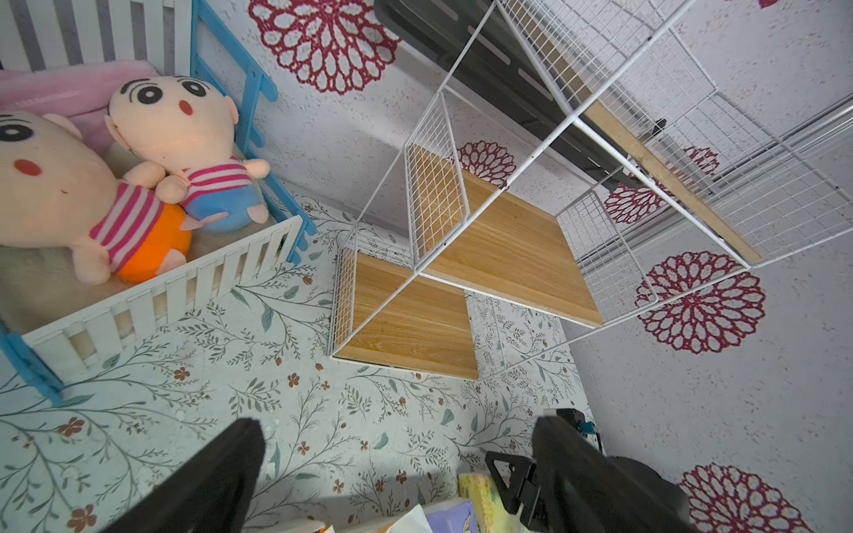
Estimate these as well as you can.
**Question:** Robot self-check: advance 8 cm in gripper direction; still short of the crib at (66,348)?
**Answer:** Yes.

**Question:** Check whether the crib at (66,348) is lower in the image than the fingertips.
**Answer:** No.

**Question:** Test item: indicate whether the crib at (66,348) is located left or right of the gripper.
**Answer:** Left.

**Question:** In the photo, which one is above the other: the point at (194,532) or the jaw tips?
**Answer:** The jaw tips.

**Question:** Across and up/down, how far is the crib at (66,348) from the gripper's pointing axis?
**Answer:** 29.3 cm left / 8.9 cm down.

